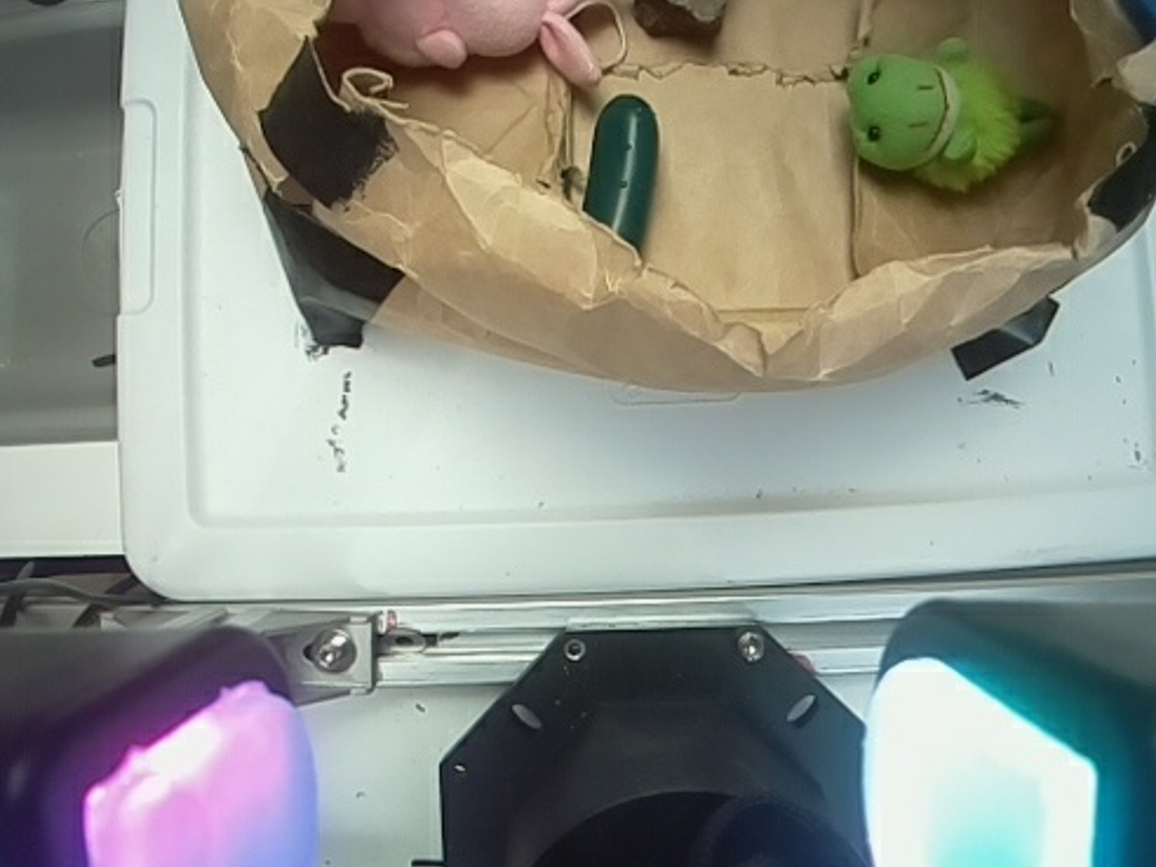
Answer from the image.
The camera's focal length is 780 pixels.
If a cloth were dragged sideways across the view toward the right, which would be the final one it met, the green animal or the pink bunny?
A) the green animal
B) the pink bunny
A)

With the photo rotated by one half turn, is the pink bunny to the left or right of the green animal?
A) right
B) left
A)

